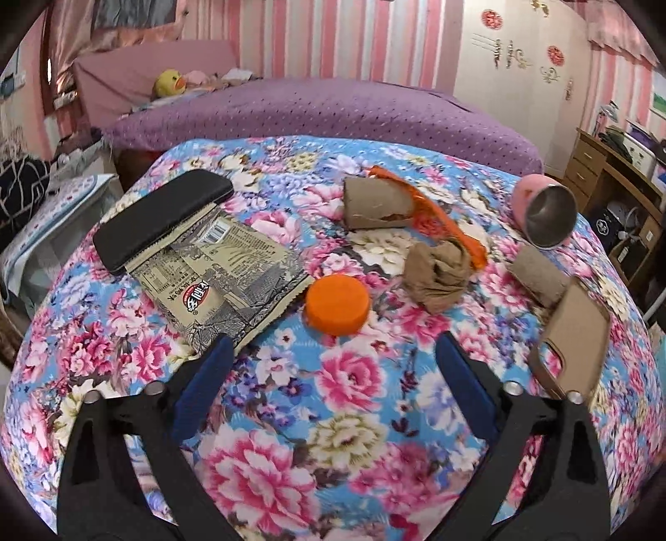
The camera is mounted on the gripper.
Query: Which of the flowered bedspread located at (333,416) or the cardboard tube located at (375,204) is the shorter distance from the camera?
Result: The flowered bedspread
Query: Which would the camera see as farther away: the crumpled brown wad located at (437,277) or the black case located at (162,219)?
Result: The black case
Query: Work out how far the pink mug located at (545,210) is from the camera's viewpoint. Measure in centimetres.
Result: Approximately 23.1 cm
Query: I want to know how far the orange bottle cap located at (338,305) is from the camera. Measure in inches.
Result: Approximately 6.0 in
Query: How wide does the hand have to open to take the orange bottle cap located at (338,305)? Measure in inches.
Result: Approximately 1.6 in
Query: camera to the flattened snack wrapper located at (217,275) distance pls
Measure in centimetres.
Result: Approximately 15.7 cm
